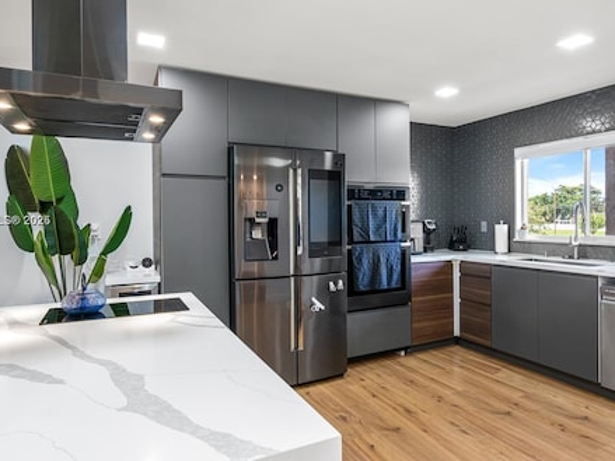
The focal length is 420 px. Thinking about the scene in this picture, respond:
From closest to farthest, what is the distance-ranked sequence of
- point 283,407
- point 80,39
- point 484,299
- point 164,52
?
1. point 283,407
2. point 80,39
3. point 164,52
4. point 484,299

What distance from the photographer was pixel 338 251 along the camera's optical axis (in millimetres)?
3376

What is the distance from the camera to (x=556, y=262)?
3.43 meters

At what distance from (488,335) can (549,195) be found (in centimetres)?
146

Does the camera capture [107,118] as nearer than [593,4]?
Yes

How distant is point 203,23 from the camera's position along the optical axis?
7.42ft

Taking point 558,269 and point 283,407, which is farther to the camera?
point 558,269

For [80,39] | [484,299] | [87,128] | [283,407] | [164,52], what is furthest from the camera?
[484,299]

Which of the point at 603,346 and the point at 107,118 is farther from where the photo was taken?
the point at 603,346

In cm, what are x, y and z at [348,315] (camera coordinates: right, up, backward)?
(34, -71, -350)

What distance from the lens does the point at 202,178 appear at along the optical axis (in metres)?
2.97

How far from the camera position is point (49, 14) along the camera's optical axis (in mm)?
1481

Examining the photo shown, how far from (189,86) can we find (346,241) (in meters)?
1.67

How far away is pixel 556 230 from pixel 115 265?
13.0 feet

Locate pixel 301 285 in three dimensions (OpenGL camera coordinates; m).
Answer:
(-0.04, -0.41, -3.20)

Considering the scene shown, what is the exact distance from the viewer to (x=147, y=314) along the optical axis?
1.81 meters

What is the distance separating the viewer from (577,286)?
2.99 m

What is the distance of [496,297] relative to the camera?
3.64 meters

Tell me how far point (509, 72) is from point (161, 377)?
10.1 ft

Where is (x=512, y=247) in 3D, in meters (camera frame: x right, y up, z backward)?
(2.09, -0.17, -4.23)

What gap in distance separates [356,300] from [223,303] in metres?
1.15

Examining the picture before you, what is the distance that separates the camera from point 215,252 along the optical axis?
2989 mm

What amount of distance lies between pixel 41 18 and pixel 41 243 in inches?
74.5
